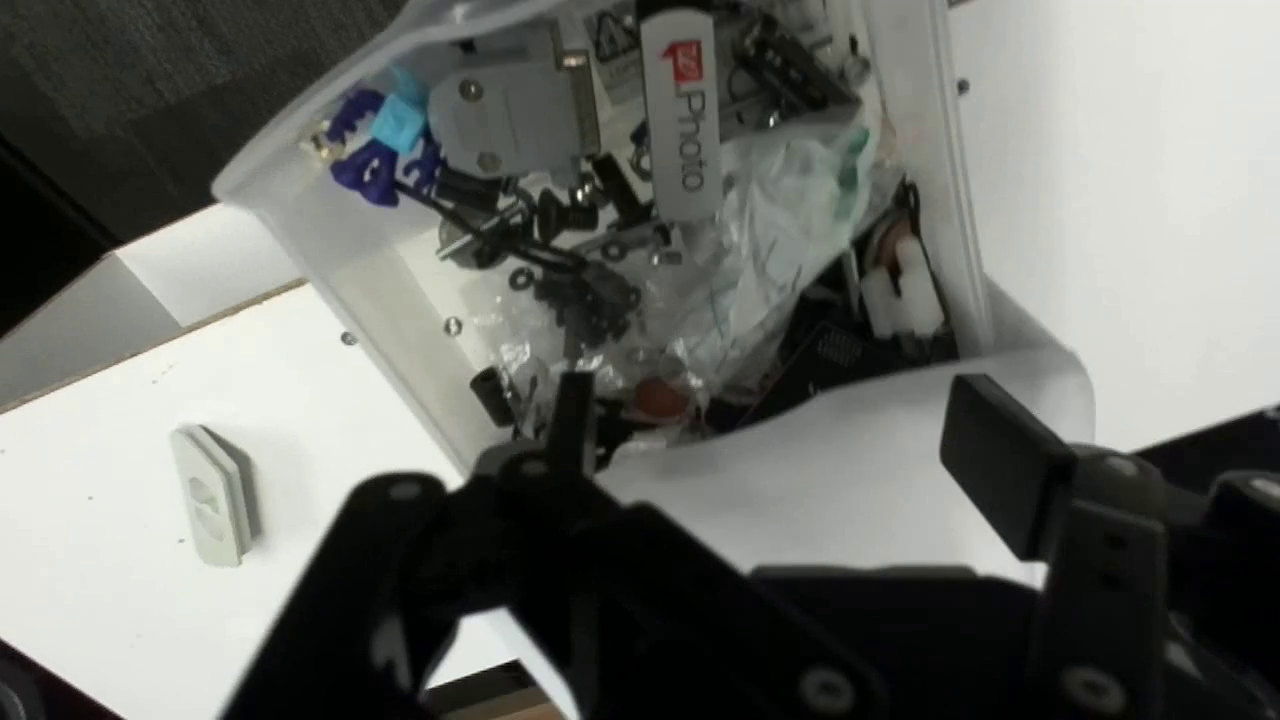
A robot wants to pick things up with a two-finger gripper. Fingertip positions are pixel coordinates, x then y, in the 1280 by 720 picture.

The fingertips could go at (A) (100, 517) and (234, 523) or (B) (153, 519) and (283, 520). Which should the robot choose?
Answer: B

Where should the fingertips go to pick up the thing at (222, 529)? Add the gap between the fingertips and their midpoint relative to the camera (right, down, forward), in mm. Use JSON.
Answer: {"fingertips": [[166, 493], [261, 497]], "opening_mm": 47, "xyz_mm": [-227, 70, 390]}

